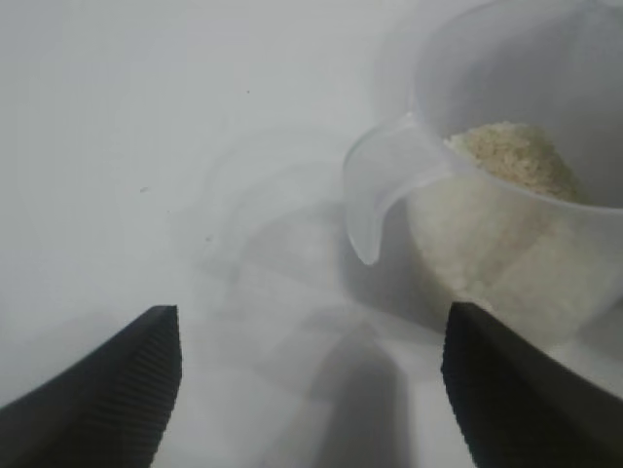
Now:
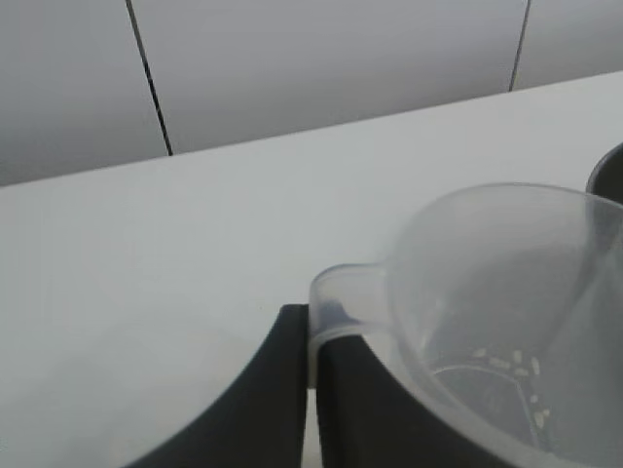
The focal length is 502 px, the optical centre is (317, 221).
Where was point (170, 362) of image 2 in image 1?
[147, 145]
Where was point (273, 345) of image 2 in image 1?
on the gripper
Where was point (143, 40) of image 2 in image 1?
out of view
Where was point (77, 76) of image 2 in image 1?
out of view
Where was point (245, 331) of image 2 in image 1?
[233, 112]
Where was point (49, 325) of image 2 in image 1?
[7, 115]
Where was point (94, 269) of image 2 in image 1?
[56, 59]
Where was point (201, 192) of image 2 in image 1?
out of view
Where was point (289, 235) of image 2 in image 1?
[283, 14]
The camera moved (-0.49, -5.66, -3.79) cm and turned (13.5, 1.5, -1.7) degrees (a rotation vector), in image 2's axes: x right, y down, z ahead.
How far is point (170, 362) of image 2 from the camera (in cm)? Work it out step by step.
Match in image 1: (147, 145)
Lens distortion: small
Corrected for the turn = (147, 145) rotated by (-13.5, -1.5, 1.7) degrees = (134, 259)
Disparity in y = 259 - 362 = -103 px
Pixels from centre = 259 - 221 = 38 px
Depth = (focal length * move down - pixels from centre * move ahead) / disparity = (502 * (-5.66) - 38 * (-3.79)) / (-103) = (-2841.32 - (-144.02)) / (-103) = -2697.3 / (-103) = 26.2 cm
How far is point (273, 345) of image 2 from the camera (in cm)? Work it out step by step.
Match in image 1: it moves with the camera, so can't triangulate
Depth: about 9.7 cm
